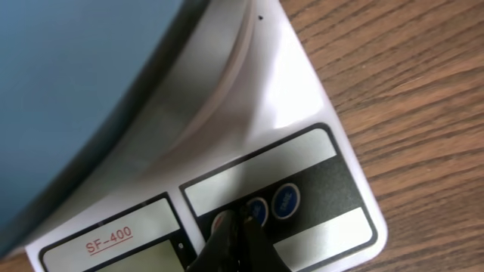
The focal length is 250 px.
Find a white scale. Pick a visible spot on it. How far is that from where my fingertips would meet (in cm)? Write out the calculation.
Where the fingertips would meet: at (240, 223), depth ≈ 9.5 cm
White scale: at (265, 143), depth ≈ 10.2 cm
Forward = object depth - fingertip depth = 10.2 - 9.5 = 0.7 cm
Right of the fingertips ≈ 1.0 cm
Down from the fingertips ≈ -3.1 cm
Straight-line distance = √(forward² + right² + down²) = √(0.7² + 1.0² + (-3.1)²) = 3.3 cm
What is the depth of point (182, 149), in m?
0.10
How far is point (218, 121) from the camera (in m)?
0.10
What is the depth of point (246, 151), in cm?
10.3
